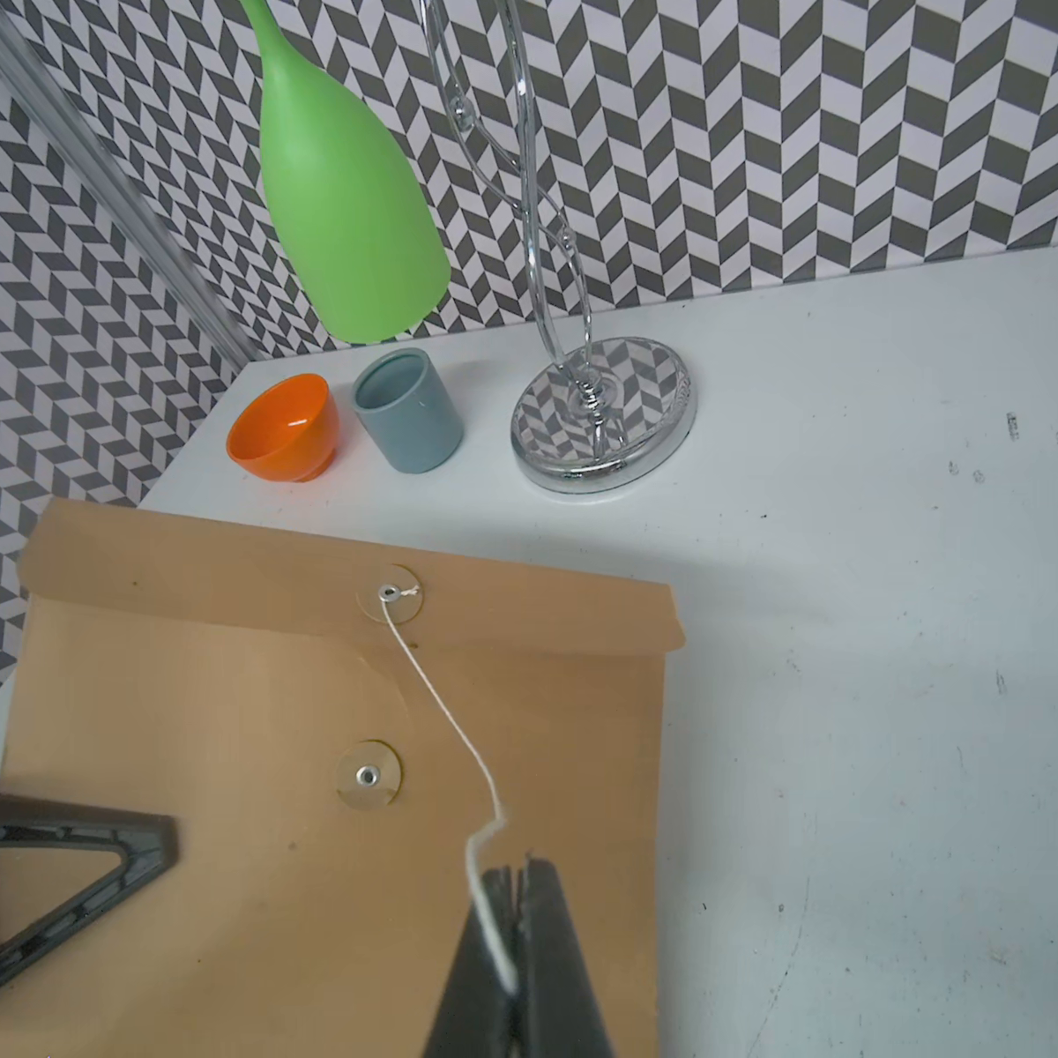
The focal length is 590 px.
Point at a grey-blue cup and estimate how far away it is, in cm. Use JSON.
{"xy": [386, 409], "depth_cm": 46.6}
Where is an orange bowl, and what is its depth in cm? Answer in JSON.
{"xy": [286, 446], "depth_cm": 53.2}
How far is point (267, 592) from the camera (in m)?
0.219
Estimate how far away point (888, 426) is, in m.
0.374
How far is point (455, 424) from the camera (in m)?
0.511
